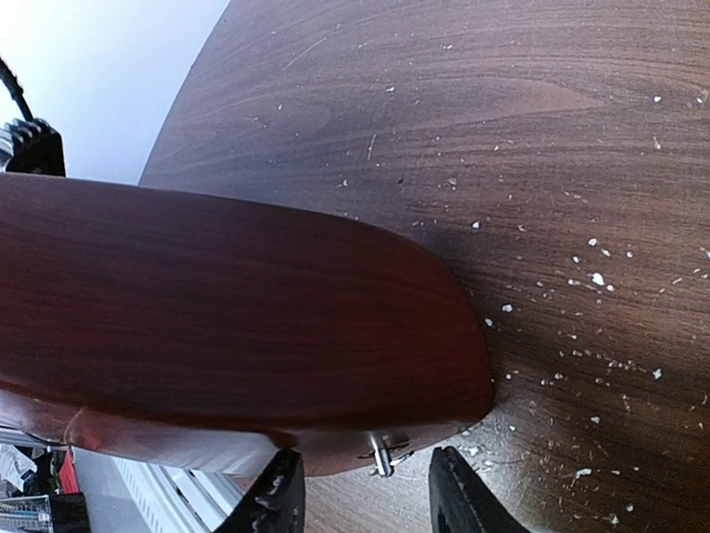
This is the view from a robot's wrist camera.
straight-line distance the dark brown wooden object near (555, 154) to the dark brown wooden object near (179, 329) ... 0.162 meters
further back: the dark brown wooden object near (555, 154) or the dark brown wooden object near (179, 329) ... the dark brown wooden object near (555, 154)
